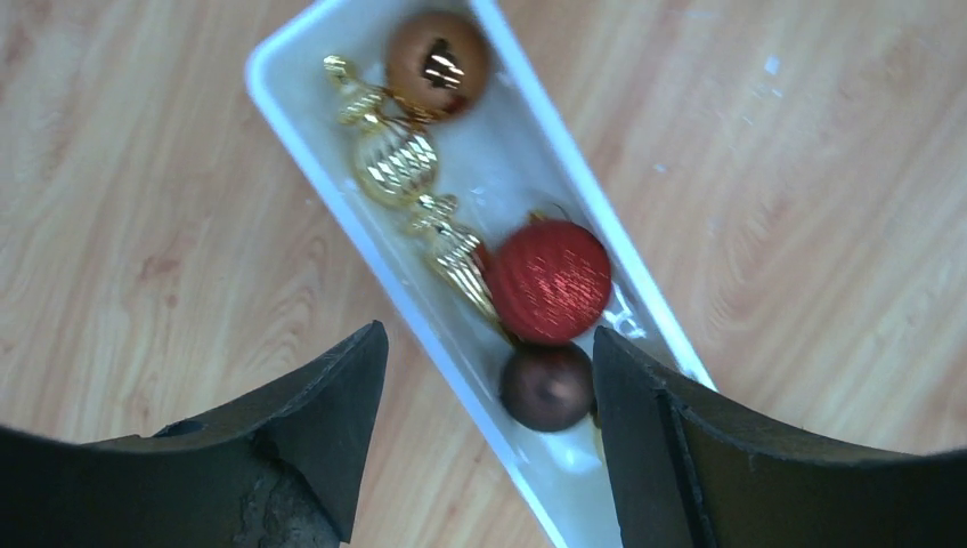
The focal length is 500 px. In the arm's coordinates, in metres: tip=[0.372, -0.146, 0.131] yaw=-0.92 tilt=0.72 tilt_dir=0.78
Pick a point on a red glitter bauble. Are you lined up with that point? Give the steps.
Red glitter bauble: at (549, 268)
Spot straight below the gripper: (504, 292)
Offset right in the picture: about 0.018 m
Offset up in the picture: about 0.011 m
Picture right, in the arm's axes = (cos(yaw), sin(yaw)) = (cos(-0.92), sin(-0.92)) = (0.606, -0.796)
Picture up, in the arm's axes = (-sin(yaw), cos(yaw)) = (0.796, 0.606)
Move = offset right * picture right + offset up * picture up = 0.018 * (0.606, -0.796) + 0.011 * (0.796, 0.606) = (0.020, -0.008) m
Goal = tip + move = (0.372, -0.146) + (0.020, -0.008) = (0.392, -0.154) m
Distance to move = sqrt(0.020^2 + (-0.008)^2) = 0.022 m
Lined up (within 0.02 m)? 0.022 >= 0.02, so no
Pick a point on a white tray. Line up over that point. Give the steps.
White tray: at (509, 148)
Spot straight below the gripper: (504, 292)
Offset right in the picture: about -0.002 m
Offset up in the picture: about 0.065 m
Picture right, in the arm's axes = (cos(yaw), sin(yaw)) = (cos(-0.92), sin(-0.92)) = (0.606, -0.796)
Picture up, in the arm's axes = (-sin(yaw), cos(yaw)) = (0.796, 0.606)
Move = offset right * picture right + offset up * picture up = -0.002 * (0.606, -0.796) + 0.065 * (0.796, 0.606) = (0.051, 0.041) m
Goal = tip + move = (0.372, -0.146) + (0.051, 0.041) = (0.423, -0.105) m
Distance to move = sqrt(0.051^2 + 0.041^2) = 0.065 m
Lined up before moving (within 0.02 m)? 0.065 >= 0.02, so no
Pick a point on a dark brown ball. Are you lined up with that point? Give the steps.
Dark brown ball: at (545, 377)
Spot straight below the gripper: (504, 292)
Offset right in the picture: about 0.019 m
Offset up in the picture: about -0.042 m
Picture right, in the arm's axes = (cos(yaw), sin(yaw)) = (cos(-0.92), sin(-0.92)) = (0.606, -0.796)
Picture up, in the arm's axes = (-sin(yaw), cos(yaw)) = (0.796, 0.606)
Move = offset right * picture right + offset up * picture up = 0.019 * (0.606, -0.796) + (-0.042) * (0.796, 0.606) = (-0.022, -0.041) m
Goal = tip + move = (0.372, -0.146) + (-0.022, -0.041) = (0.350, -0.187) m
Distance to move = sqrt((-0.022)^2 + (-0.041)^2) = 0.047 m
Lined up (within 0.02 m)? 0.047 >= 0.02, so no
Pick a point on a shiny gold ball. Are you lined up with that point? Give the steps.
Shiny gold ball: at (438, 50)
Spot straight below the gripper: (504, 292)
Offset right in the picture: about -0.030 m
Offset up in the picture: about 0.101 m
Picture right, in the arm's axes = (cos(yaw), sin(yaw)) = (cos(-0.92), sin(-0.92)) = (0.606, -0.796)
Picture up, in the arm's axes = (-sin(yaw), cos(yaw)) = (0.796, 0.606)
Move = offset right * picture right + offset up * picture up = -0.030 * (0.606, -0.796) + 0.101 * (0.796, 0.606) = (0.062, 0.085) m
Goal = tip + move = (0.372, -0.146) + (0.062, 0.085) = (0.434, -0.061) m
Distance to move = sqrt(0.062^2 + 0.085^2) = 0.105 m
Lined up (within 0.02 m)? 0.105 >= 0.02, so no
